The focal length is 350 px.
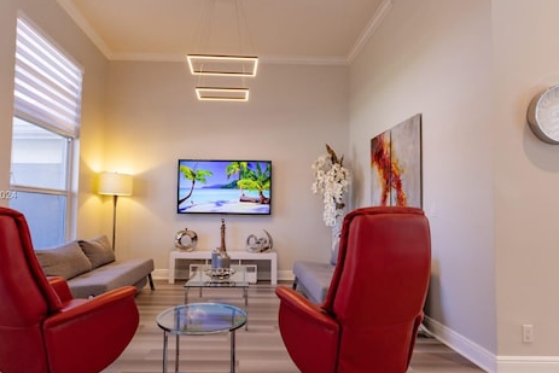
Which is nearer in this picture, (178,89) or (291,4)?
(291,4)

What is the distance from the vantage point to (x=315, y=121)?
5.77 m

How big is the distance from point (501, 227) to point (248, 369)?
6.48ft

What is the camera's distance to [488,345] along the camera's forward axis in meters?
2.53

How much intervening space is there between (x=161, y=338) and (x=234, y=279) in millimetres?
850

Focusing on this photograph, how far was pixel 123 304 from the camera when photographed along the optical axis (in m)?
1.88

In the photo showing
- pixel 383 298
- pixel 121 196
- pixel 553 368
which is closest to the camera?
pixel 383 298

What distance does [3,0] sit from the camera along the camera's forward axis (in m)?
2.97

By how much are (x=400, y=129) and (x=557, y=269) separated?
74.4 inches

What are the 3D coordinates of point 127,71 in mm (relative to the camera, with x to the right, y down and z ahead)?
(-2445, -1831, 5438)

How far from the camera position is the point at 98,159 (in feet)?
16.6

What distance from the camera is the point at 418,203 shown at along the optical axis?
3.45m

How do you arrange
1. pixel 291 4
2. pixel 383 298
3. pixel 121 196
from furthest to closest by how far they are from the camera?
pixel 121 196, pixel 291 4, pixel 383 298

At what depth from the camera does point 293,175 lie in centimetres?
566

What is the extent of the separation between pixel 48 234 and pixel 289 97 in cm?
397

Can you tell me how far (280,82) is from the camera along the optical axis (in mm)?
5729

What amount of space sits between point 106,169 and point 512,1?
5.19m

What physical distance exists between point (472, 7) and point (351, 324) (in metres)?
2.51

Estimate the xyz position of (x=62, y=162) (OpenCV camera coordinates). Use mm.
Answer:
(-2789, -310, 4249)

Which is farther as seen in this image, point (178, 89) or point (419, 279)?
point (178, 89)

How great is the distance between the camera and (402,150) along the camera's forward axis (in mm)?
3829

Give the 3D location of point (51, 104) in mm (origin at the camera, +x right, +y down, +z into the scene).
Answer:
(-2635, -946, 3830)
